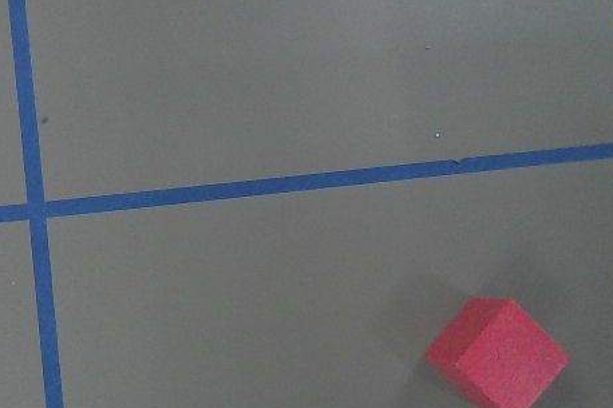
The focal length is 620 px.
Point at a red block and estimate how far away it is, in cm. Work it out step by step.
Pixel: (493, 352)
Endpoints: (457, 317), (539, 396)
Size in pixels = sqrt((539 - 457)**2 + (396 - 317)**2) = 114 px
Actual size ~ 6.5 cm
Distance = focal length * actual size / size in pixels = 620 * 6.5 / 114 = 35.4 cm
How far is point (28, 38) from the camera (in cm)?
38.5
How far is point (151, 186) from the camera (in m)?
0.387
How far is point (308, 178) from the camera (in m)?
0.397
